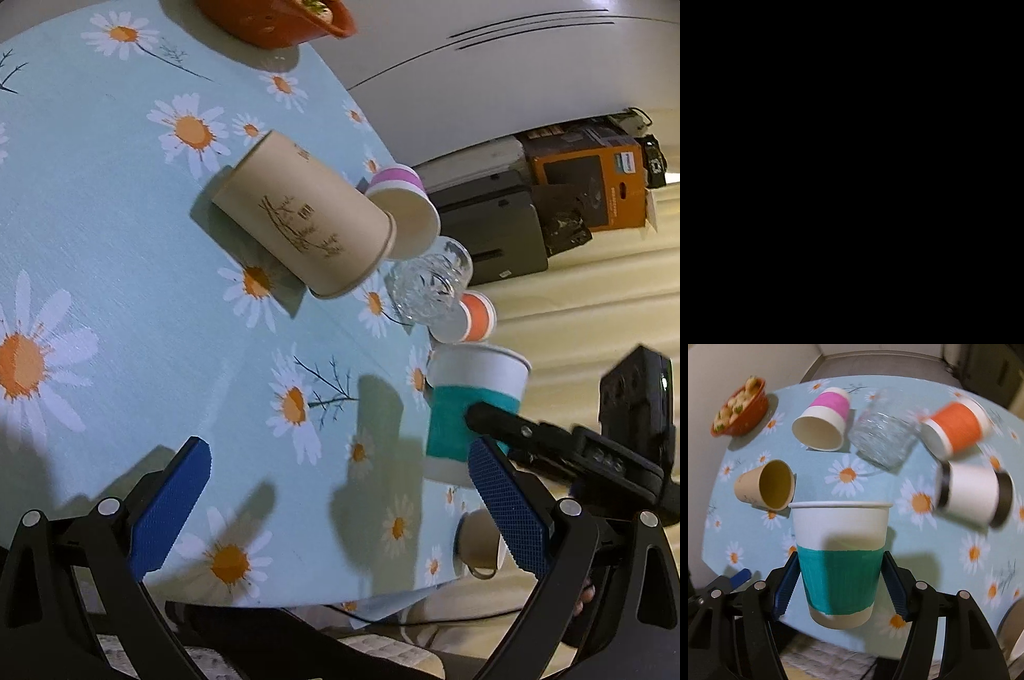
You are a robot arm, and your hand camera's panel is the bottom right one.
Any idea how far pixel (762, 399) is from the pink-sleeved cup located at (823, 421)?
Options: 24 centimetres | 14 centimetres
24 centimetres
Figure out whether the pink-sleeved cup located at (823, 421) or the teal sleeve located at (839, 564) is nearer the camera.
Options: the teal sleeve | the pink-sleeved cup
the teal sleeve
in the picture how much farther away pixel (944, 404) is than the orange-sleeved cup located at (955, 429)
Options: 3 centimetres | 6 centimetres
6 centimetres
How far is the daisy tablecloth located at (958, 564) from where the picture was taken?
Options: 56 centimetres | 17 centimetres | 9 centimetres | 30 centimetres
17 centimetres
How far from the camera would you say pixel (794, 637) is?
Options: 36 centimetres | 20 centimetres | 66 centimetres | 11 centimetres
36 centimetres
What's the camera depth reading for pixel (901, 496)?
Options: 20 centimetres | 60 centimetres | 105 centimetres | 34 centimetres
20 centimetres
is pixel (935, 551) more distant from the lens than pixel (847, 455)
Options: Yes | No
No
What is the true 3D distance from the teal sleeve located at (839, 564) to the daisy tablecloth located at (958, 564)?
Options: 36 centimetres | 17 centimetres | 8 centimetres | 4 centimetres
17 centimetres
